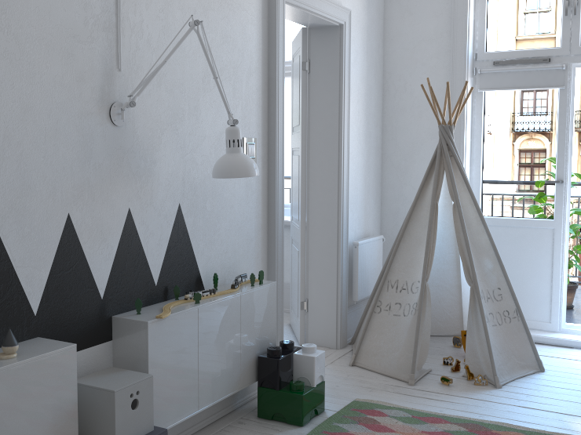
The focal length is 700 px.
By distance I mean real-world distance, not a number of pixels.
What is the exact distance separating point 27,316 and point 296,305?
263cm

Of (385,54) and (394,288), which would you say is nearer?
(394,288)

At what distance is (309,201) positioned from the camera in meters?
4.51

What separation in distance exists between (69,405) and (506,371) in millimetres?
2551

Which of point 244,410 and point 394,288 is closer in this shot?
point 244,410

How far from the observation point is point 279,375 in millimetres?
3241

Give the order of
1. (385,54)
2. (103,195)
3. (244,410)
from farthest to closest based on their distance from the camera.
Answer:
(385,54) > (244,410) > (103,195)

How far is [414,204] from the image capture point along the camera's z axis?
4.21m

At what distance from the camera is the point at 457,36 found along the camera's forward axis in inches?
187

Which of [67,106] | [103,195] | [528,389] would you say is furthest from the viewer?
[528,389]

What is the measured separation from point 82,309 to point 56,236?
0.30 m

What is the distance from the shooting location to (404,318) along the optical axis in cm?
406

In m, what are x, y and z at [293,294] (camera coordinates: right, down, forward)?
(0.02, 0.55, 4.95)

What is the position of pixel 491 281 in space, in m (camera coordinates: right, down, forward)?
(1.18, 0.38, 4.08)

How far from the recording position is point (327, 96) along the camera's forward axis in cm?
439

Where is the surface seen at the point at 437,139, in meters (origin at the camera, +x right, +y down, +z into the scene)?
(1.04, -0.55, 4.91)

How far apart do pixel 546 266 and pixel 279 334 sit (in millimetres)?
2078

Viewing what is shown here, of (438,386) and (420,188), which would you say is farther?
(420,188)

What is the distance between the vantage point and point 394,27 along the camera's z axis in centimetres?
500

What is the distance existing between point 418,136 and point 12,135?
330 cm

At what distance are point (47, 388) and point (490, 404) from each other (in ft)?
7.36

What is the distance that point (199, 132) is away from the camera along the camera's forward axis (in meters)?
3.12

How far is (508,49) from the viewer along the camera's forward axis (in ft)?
15.6
